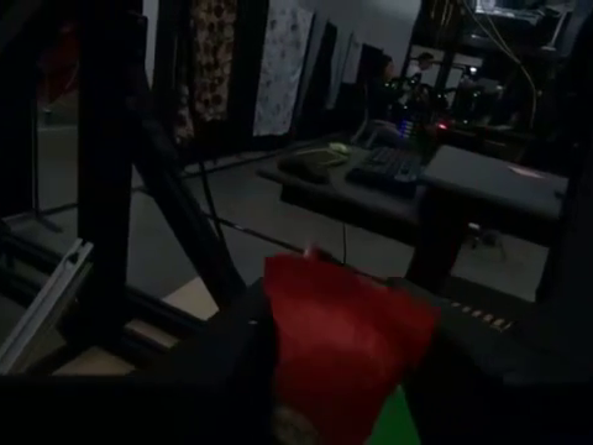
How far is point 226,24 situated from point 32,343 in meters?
3.625

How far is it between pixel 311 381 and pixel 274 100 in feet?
15.759

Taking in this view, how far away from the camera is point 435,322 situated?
7.7 centimetres

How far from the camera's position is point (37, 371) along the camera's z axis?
1.089 ft

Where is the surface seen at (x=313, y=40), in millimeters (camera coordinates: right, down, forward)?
(207, -2282, 5008)

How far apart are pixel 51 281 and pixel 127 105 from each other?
0.163m

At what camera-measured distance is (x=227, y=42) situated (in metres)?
3.524

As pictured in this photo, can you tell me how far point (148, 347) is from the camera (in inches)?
14.96

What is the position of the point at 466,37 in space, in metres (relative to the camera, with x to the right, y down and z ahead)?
(1.983, -2.157, 4.656)

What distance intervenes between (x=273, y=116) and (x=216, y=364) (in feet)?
15.894

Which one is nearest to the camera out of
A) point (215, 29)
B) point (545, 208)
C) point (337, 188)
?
point (545, 208)

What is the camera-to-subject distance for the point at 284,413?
8.4cm

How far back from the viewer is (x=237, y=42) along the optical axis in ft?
12.019

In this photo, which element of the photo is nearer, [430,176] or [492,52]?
[430,176]

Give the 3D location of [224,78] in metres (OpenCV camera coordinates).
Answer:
(-0.656, -1.302, 3.617)

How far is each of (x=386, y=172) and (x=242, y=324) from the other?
0.863 metres

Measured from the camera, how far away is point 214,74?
11.350 feet

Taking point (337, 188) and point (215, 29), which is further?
point (215, 29)

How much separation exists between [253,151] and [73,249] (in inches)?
168.76

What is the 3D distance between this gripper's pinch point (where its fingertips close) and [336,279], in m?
0.020

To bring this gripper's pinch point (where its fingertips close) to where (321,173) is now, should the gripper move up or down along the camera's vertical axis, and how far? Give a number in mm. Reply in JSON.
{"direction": "up", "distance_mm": 124}

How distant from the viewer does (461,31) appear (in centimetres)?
467.0

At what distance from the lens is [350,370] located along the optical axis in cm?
7.9

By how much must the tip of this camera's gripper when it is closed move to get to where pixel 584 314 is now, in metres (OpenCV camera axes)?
(0.175, 0.040, 0.146)

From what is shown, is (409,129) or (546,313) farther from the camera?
(409,129)

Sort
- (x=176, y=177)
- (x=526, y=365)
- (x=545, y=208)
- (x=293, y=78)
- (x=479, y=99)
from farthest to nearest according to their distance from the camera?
(x=293, y=78) → (x=479, y=99) → (x=545, y=208) → (x=176, y=177) → (x=526, y=365)

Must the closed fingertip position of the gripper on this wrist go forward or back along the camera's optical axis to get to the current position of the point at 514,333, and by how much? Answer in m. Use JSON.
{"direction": "forward", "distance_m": 0.145}
